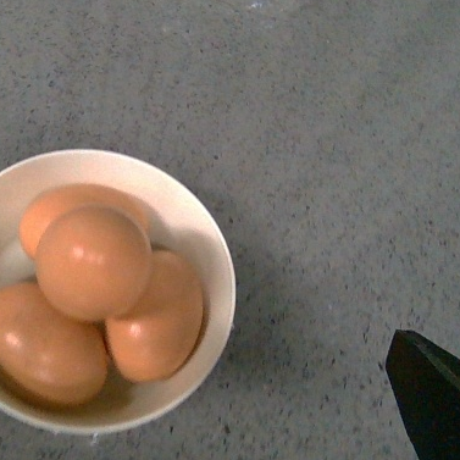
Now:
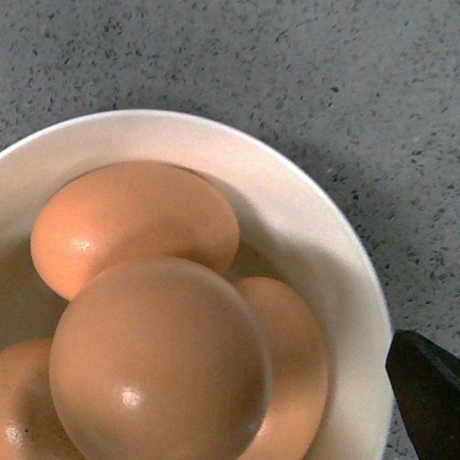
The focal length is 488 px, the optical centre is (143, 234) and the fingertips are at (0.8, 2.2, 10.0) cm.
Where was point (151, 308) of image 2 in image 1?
[88, 219]
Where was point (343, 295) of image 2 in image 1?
[210, 260]
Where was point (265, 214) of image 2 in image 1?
[165, 218]
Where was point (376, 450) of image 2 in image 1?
[226, 331]
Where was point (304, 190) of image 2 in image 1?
[186, 198]
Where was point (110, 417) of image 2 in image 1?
[67, 264]
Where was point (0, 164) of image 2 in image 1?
[0, 179]
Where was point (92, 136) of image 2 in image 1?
[57, 166]
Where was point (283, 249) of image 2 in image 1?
[177, 240]
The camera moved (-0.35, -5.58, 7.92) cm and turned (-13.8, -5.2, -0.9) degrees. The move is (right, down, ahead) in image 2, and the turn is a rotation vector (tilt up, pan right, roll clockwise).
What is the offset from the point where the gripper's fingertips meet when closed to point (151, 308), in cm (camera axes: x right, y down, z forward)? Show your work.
Match in image 1: (88, 219)
Lens distortion: small
With the camera's turn undone = (88, 219) rotated by (13.8, 5.2, 0.9) degrees = (133, 98)
Disparity in y = 98 - 308 = -210 px
Pixels from centre = 98 - 234 = -136 px
Depth = (focal length * move down - pixels from centre * move ahead) / disparity = (488 * (-5.58) - (-136) * 7.92) / (-210) = (-2723.04 - (-1077.12)) / (-210) = -1645.92 / (-210) = 7.8 cm
Right of the camera = (x - centre x) * depth / focal length = (151 - 143) * 7.8 / 488 = 0.1 cm
Down from the camera = (y - centre y) * depth / focal length = (308 - 234) * 7.8 / 488 = 1.2 cm
From the fingertips = (right, down, depth) - fingertips = (0.1, 1.2, 7.8) - (0.8, 2.2, 10.0) = (-0.7, -1.0, -2.2) cm
Is that point where the fingertips would close? no
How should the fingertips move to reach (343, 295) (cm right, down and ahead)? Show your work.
Match in image 1: (210, 260)
Lens distortion: small
With the camera's turn undone = (210, 260) rotated by (13.8, 5.2, 0.9) degrees = (258, 142)
Disparity in y = 142 - 295 = -153 px
Pixels from centre = 142 - 234 = -92 px
Depth = (focal length * move down - pixels from centre * move ahead) / disparity = (488 * (-5.58) - (-92) * 7.92) / (-153) = (-2723.04 - (-728.64)) / (-153) = -1994.4 / (-153) = 13.0 cm
Right of the camera = (x - centre x) * depth / focal length = (343 - 143) * 13.0 / 488 = 5.3 cm
Down from the camera = (y - centre y) * depth / focal length = (295 - 234) * 13.0 / 488 = 1.6 cm
From the fingertips = (right, down, depth) - fingertips = (5.3, 1.6, 13.0) - (0.8, 2.2, 10.0) = (4.5, -0.6, 3.0) cm
Is that point where the fingertips would close? no
